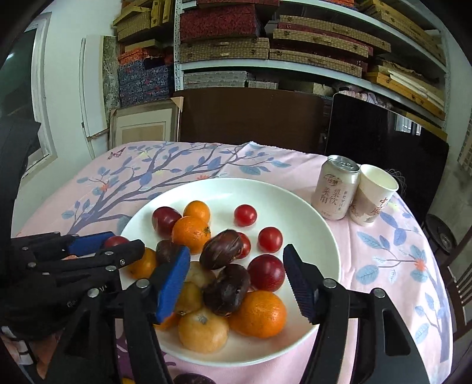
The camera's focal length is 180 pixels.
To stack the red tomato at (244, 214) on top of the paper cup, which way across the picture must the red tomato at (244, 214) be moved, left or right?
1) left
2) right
2)
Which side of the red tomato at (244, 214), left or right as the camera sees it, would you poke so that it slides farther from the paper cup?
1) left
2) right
2)
